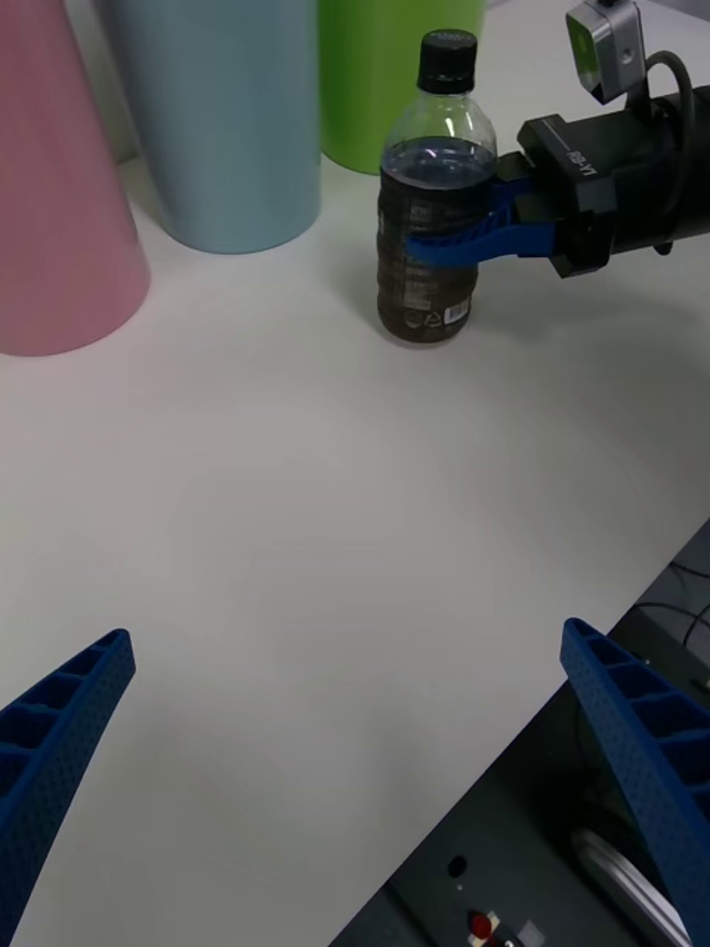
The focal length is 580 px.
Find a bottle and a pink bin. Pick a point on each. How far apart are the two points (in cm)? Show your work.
Bottle: pixel (443, 163), depth ≈ 33.2 cm
Pink bin: pixel (70, 252), depth ≈ 38.3 cm
Offset in the image plane ≈ 24.1 cm
Depth offset = 38.3 - 33.2 = 5.1 cm
Straight-line distance = sqrt(offset in the image plane^2 + depth offset^2) = sqrt(24.1^2 + 5.1^2) = 24.6 cm
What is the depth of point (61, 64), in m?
0.322
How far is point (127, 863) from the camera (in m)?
0.261
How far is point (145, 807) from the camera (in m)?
0.273
